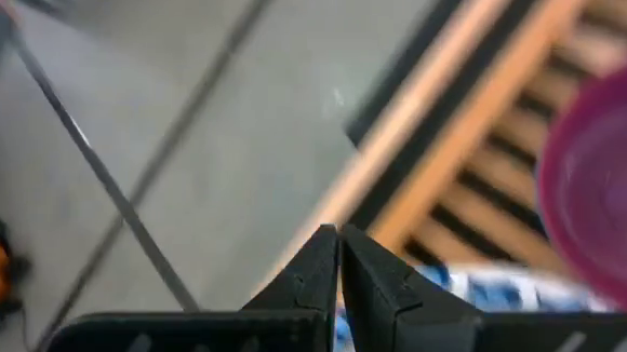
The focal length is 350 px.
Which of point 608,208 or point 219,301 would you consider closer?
point 608,208

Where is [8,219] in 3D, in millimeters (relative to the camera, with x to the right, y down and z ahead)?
(-1634, 234, 1813)

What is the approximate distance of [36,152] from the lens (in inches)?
70.53

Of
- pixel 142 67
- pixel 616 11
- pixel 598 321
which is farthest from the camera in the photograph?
pixel 142 67

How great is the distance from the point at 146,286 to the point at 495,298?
1415 mm

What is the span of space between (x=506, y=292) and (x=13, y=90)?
8.726ft

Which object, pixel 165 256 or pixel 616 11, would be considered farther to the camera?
pixel 165 256

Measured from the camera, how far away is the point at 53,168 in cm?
170.4

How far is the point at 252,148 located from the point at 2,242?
5.254 ft

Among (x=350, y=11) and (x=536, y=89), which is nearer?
(x=536, y=89)

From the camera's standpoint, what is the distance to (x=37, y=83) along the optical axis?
1900 mm

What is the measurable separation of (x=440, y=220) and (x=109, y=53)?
1.913 metres

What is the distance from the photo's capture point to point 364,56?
1.081 metres

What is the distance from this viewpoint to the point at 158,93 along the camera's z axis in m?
1.477

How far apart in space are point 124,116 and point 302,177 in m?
0.965

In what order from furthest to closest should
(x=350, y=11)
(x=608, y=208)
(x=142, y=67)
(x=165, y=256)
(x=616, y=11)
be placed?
(x=142, y=67)
(x=165, y=256)
(x=350, y=11)
(x=616, y=11)
(x=608, y=208)

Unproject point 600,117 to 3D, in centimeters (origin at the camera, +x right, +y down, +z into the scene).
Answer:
(12.5, -2.6, 15.4)

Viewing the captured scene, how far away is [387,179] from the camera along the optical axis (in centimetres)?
22.3

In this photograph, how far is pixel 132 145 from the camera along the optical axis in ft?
4.906

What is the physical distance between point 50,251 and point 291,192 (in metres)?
1.319

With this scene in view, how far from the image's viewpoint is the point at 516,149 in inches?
7.67

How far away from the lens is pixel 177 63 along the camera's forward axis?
1457 millimetres

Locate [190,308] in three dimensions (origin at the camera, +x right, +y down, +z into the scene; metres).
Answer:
(-0.434, 0.468, 1.219)
